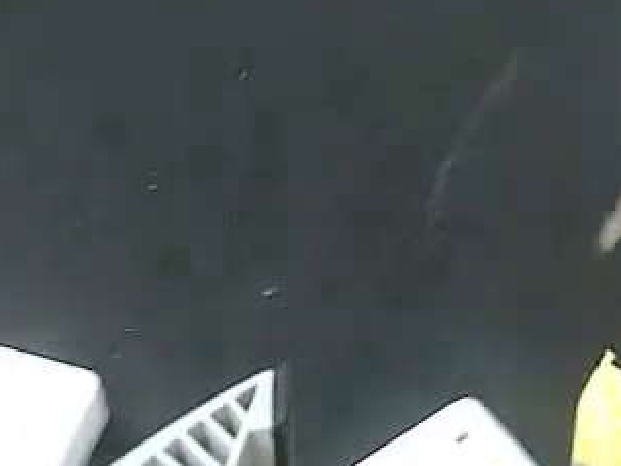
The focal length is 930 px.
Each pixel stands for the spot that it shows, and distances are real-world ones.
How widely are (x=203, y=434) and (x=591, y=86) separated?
252mm

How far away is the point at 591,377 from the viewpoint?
256mm

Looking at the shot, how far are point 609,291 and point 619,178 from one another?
1.80 inches

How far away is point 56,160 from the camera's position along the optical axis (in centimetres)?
29.2

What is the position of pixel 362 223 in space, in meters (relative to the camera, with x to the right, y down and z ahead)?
(0.016, -0.003, 0.283)

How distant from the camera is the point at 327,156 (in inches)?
11.81

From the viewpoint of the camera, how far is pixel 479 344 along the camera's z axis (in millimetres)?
260

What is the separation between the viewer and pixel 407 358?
256mm

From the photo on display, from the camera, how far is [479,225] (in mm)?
286

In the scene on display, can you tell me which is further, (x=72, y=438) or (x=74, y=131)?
(x=74, y=131)

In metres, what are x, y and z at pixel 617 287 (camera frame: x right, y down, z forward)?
(0.091, 0.016, 0.275)

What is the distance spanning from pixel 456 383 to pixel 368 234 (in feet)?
0.179

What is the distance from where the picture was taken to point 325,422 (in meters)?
0.243

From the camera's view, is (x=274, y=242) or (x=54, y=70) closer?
(x=274, y=242)

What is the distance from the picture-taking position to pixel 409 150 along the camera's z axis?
0.303 metres

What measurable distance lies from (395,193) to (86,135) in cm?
10.0

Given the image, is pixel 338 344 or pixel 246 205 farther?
pixel 246 205

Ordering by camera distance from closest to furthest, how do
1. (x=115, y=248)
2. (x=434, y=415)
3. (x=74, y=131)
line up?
(x=434, y=415), (x=115, y=248), (x=74, y=131)

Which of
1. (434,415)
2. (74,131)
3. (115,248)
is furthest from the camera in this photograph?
(74,131)

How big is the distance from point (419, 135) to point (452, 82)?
29 mm

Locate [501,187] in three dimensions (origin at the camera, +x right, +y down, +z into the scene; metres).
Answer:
(0.061, -0.015, 0.296)

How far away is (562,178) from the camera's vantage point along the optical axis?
0.983ft

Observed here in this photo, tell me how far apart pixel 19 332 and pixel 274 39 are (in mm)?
140
